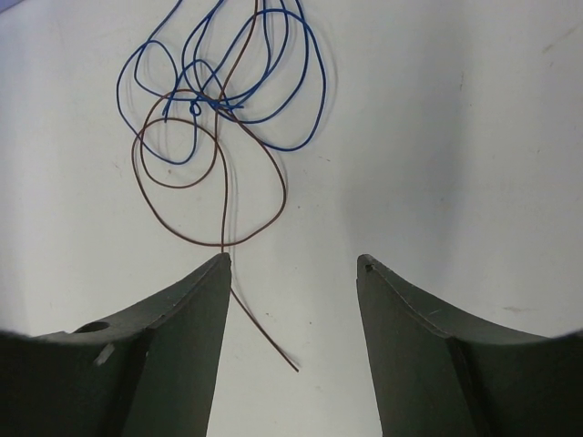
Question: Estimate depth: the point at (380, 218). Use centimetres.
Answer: 22.1 centimetres

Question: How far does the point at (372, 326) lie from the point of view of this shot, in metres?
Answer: 0.120 metres

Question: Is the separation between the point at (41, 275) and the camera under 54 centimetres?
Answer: yep

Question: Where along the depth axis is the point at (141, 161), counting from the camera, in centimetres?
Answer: 31.4 centimetres

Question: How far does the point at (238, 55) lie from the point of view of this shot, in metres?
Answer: 0.254 metres

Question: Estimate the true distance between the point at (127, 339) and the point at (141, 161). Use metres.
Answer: 0.282 metres

